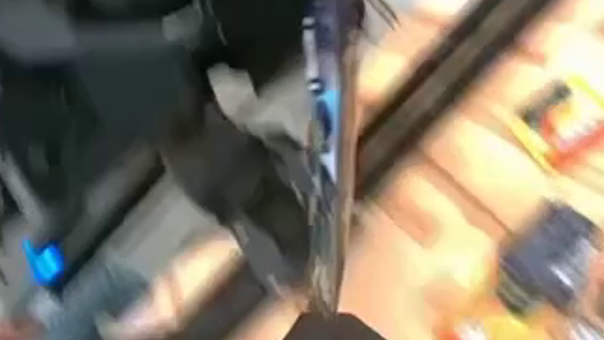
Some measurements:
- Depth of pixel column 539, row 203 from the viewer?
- 47.1 centimetres
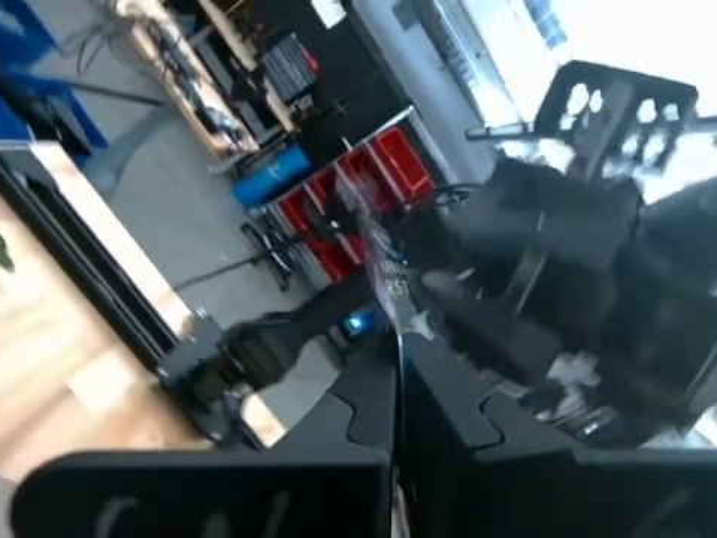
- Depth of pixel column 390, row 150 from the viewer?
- 450.2 centimetres
